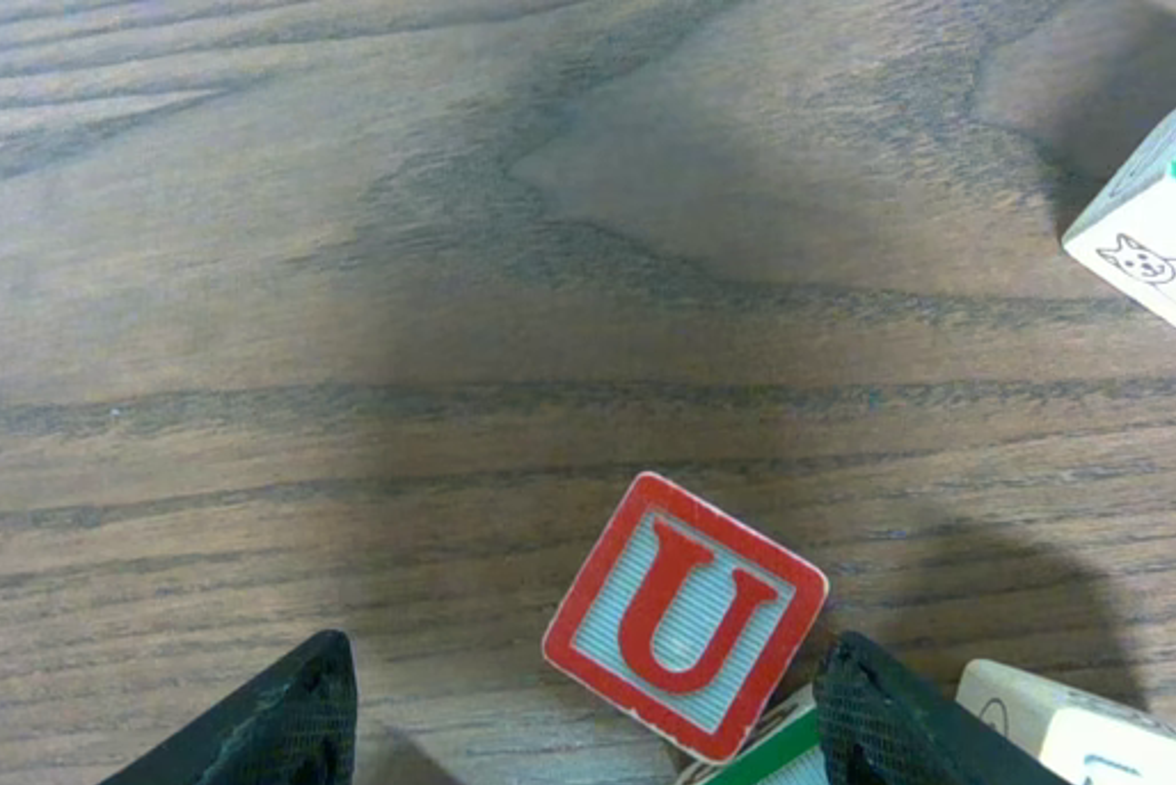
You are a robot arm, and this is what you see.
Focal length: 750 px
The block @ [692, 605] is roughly 30 mm across.
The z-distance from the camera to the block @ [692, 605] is 101 mm.
